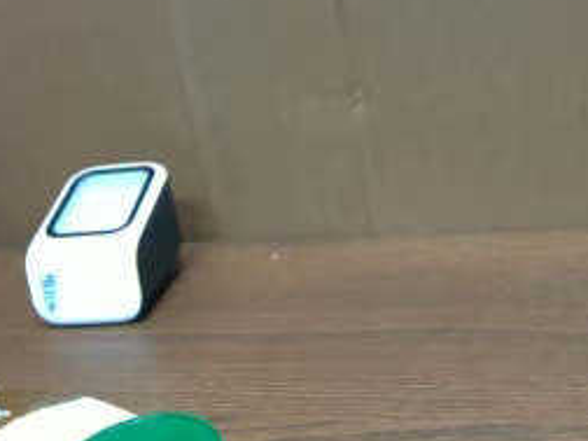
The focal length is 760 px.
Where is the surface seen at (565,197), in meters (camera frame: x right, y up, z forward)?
(0.220, 0.019, 0.593)

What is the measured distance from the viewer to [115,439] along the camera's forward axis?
0.977 ft

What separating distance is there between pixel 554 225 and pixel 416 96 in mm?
154

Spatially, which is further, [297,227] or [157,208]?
[297,227]

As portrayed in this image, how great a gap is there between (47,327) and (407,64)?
0.345 metres

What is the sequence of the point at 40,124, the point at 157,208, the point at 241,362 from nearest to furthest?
the point at 241,362 → the point at 157,208 → the point at 40,124

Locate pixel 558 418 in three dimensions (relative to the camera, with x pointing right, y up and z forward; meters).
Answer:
(0.142, -0.106, 0.386)

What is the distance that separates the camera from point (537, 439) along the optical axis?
0.374 m

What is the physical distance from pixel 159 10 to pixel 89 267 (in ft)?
0.732

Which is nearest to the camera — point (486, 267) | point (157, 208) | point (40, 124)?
point (486, 267)

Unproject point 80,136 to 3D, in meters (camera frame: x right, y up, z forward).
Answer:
(-0.193, 0.076, 0.723)

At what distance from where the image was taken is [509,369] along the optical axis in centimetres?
43.6

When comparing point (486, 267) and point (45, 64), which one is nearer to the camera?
point (486, 267)

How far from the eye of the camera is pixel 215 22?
24.95 inches

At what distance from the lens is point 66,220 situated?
607 mm

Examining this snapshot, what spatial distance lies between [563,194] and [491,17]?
0.151m

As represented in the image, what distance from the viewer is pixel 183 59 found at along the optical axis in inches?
25.87

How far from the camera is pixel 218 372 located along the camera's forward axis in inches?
19.46

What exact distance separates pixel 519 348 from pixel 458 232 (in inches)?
7.61

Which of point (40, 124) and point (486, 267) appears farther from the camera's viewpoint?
point (40, 124)

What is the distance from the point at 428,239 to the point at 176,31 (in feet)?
0.887

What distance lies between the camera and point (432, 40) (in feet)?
1.905

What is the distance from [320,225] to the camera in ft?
2.219
